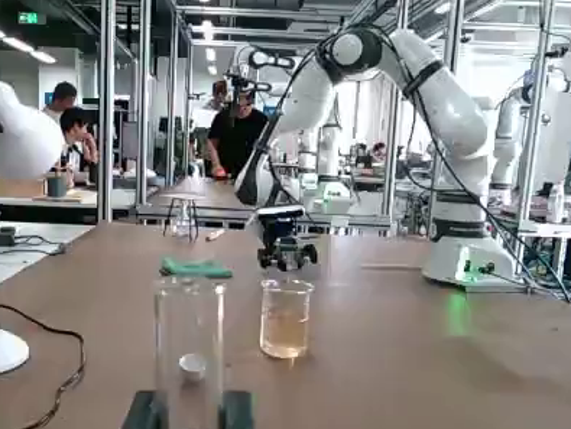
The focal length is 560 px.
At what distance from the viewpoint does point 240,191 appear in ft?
4.582

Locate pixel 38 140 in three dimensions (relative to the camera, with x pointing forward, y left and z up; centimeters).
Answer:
(73.2, 33.4, 10.0)

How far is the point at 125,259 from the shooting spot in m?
1.369

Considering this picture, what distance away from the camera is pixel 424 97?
1.262 m

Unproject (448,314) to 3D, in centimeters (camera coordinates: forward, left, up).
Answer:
(107.5, -30.2, -18.7)

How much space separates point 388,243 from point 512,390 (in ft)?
3.788

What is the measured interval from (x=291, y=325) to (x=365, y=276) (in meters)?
0.596

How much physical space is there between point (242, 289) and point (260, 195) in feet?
0.980

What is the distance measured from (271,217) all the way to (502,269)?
1.777 feet

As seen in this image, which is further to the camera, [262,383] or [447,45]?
[447,45]

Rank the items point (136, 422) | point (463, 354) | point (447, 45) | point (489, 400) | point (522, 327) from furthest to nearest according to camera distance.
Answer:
point (447, 45) > point (522, 327) > point (463, 354) > point (489, 400) > point (136, 422)

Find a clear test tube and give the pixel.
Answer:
[190,347]

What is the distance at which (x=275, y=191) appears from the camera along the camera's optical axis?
1378 mm

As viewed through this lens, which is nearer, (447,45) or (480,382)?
(480,382)

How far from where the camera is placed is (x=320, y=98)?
138.8 cm

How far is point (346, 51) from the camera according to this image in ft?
4.268

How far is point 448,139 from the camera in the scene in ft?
4.164

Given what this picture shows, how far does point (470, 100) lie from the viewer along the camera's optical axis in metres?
1.253
